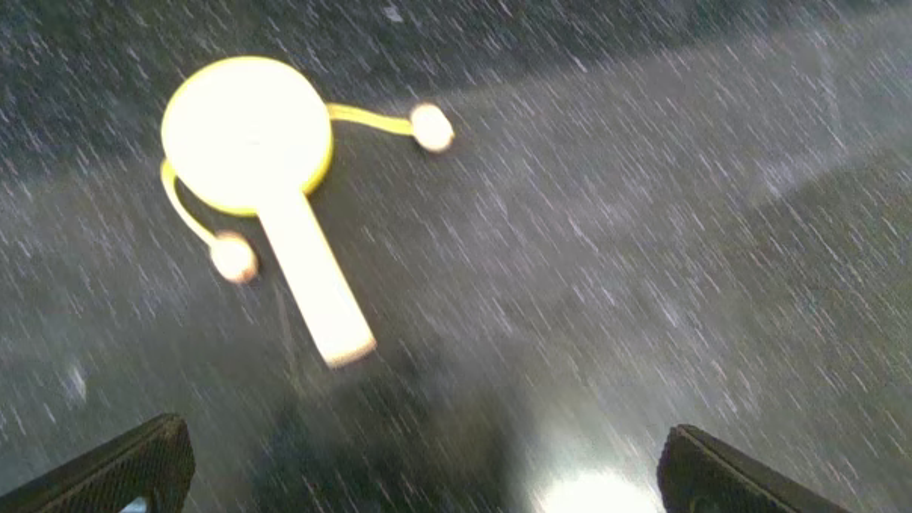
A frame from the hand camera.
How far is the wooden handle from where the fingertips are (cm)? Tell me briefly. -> About 5.2cm.
